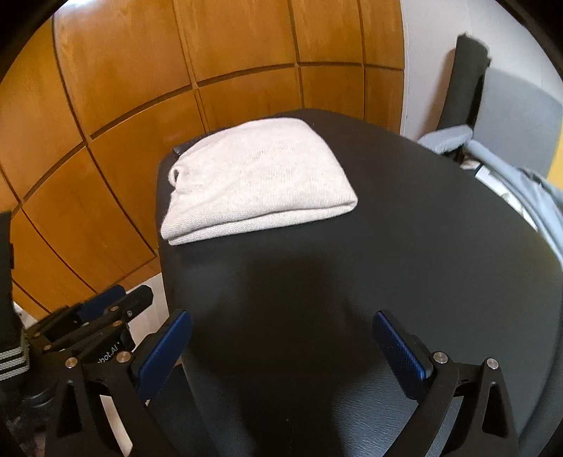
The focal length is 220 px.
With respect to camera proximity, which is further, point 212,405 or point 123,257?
point 123,257

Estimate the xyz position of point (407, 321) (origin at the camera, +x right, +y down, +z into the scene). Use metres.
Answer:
(0.109, 0.063, 0.154)

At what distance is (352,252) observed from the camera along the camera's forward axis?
0.21 meters

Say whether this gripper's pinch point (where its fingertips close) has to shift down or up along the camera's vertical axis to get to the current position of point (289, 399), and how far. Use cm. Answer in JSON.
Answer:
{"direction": "down", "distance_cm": 7.5}

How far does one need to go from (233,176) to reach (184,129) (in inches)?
19.31

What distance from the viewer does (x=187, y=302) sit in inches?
7.70

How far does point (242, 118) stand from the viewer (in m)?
0.65

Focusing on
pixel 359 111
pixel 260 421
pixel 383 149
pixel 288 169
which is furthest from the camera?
pixel 359 111

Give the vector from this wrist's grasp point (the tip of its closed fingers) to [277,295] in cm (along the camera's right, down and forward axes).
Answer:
(-0.4, 0.6, 6.1)

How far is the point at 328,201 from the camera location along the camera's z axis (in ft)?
0.76

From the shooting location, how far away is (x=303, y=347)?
0.513ft

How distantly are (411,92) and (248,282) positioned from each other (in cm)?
140.1

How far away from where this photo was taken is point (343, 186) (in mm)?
232

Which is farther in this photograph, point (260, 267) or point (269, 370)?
point (260, 267)

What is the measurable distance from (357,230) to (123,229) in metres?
0.78

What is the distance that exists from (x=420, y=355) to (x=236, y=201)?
215 mm

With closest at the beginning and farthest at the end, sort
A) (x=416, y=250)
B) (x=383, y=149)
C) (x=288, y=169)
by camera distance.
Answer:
1. (x=416, y=250)
2. (x=288, y=169)
3. (x=383, y=149)

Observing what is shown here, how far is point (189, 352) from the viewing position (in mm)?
161

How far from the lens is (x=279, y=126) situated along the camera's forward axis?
1.091ft

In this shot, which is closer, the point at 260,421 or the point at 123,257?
the point at 260,421

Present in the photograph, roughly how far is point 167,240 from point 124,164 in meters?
0.50

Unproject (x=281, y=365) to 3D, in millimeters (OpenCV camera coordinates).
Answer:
(1, 91, 148)

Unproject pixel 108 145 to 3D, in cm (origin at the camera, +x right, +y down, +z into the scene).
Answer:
(-52.1, -30.9, 45.1)

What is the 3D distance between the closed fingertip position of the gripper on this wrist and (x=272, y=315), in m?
0.05

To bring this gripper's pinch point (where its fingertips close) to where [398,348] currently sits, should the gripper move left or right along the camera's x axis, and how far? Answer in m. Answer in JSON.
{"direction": "right", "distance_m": 0.052}

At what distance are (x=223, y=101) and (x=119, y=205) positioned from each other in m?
0.50

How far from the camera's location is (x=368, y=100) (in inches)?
32.58
